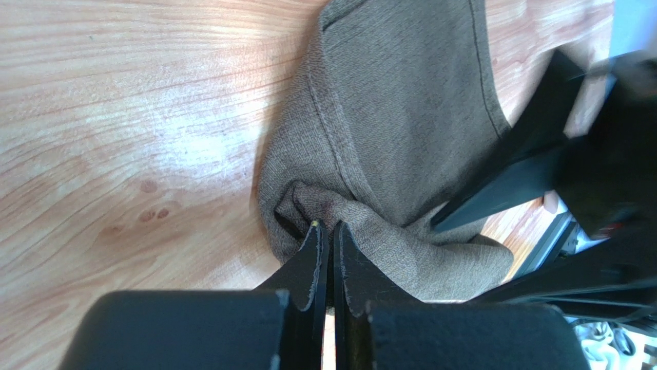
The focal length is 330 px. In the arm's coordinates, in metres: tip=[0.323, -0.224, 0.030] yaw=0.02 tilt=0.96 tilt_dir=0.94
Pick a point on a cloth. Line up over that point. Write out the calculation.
Cloth: pixel (391, 125)
Where the gripper would land: (302, 220)
Gap right in the picture: about 0.064 m
Gap up in the picture: about 0.048 m
Picture right, in the arm's axes = (cos(yaw), sin(yaw)) = (cos(0.02), sin(0.02)) = (1.000, 0.020)
Picture up, in the arm's axes = (-sin(yaw), cos(yaw)) = (-0.020, 1.000)
Move = gap right * picture right + gap up * picture up = 0.064 * (1.000, 0.020) + 0.048 * (-0.020, 1.000) = (0.063, 0.049) m
Target = tip + move = (0.323, -0.224) + (0.063, 0.049) = (0.386, -0.175) m
Length of the move = sqrt(0.063^2 + 0.049^2) = 0.080 m
Lined up to begin with (within 0.02 m)? 0.080 >= 0.02, so no
